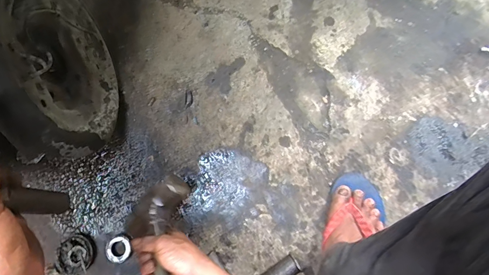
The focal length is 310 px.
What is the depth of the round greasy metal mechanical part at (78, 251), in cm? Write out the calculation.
Opposite edges: (75, 233), (75, 274)
Real size ≈ 8.6 cm
Size in the image = 274 - 233 = 41 px
Distance from the camera = focal length × real size / size in the image = 310 × 8.6 / 41 = 65.0 cm
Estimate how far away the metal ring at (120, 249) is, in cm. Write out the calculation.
Opposite edges: (118, 235), (118, 263)
Real size ≈ 5.7 cm
Size in the image = 263 - 235 = 28 px
Distance from the camera = focal length × real size / size in the image = 310 × 5.7 / 28 = 63.1 cm
